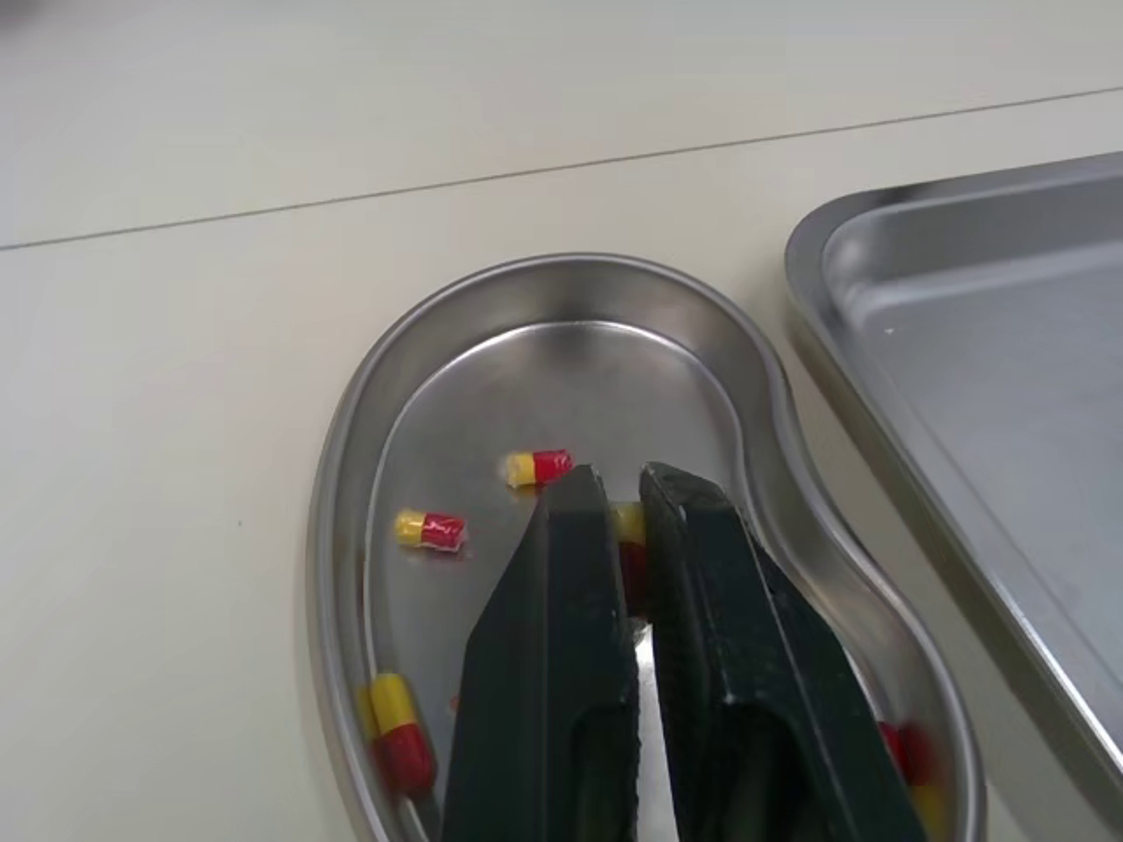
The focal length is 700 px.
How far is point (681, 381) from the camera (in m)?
0.190
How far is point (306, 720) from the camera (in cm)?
14.0
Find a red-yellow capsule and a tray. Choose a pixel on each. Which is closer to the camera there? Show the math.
Red-yellow capsule: pixel (404, 753), depth ≈ 12.9 cm
Tray: pixel (615, 360), depth ≈ 19.7 cm
Comparison: 12.9 < 19.7
Closer to the camera: red-yellow capsule
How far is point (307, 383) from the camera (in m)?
0.198
